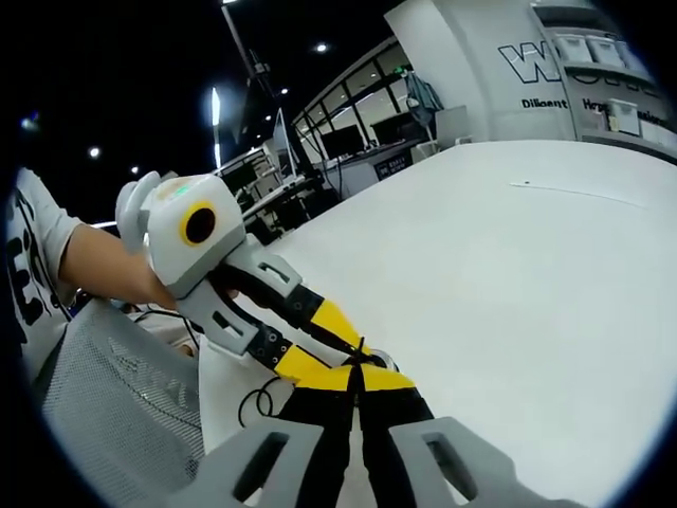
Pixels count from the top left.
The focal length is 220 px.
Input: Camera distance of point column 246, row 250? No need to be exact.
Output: roughly 160 millimetres
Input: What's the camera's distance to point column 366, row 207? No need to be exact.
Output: roughly 510 millimetres
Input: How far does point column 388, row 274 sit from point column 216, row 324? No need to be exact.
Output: roughly 185 millimetres
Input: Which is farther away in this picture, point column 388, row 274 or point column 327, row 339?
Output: point column 388, row 274
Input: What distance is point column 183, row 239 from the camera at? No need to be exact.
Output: roughly 104 millimetres
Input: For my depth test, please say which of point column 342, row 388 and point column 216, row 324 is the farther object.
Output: point column 216, row 324
